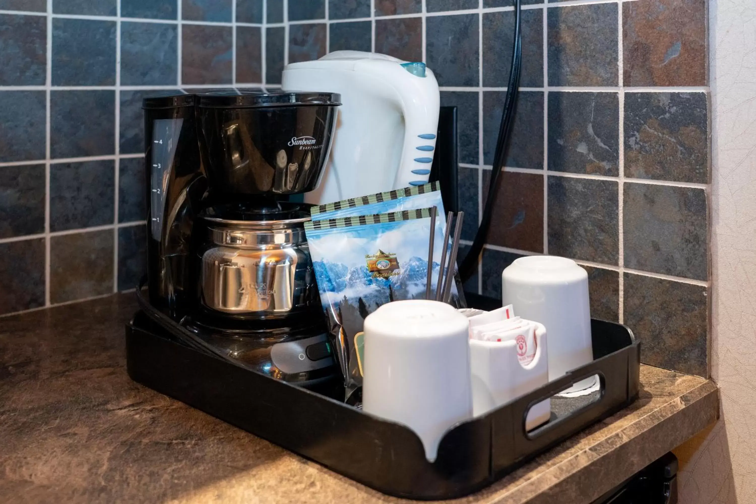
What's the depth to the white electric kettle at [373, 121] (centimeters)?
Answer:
112 cm or so.
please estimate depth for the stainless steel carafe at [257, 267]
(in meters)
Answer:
Roughly 0.99 m.
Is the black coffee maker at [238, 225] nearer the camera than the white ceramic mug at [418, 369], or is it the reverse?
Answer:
Going with the white ceramic mug.
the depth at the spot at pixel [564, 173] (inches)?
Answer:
It's 44 in away.
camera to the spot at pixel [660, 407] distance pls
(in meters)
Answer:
0.99 m.
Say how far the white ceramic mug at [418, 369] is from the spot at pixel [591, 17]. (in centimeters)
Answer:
Somewhere around 42 cm.
